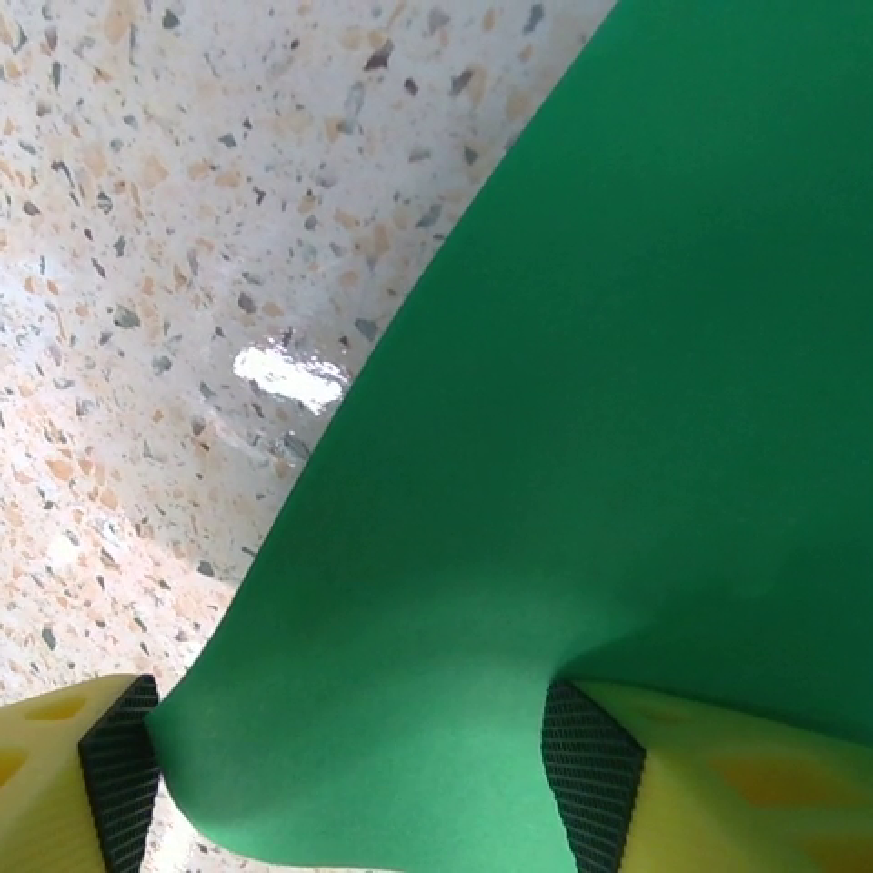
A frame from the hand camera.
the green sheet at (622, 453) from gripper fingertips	1.9 inches
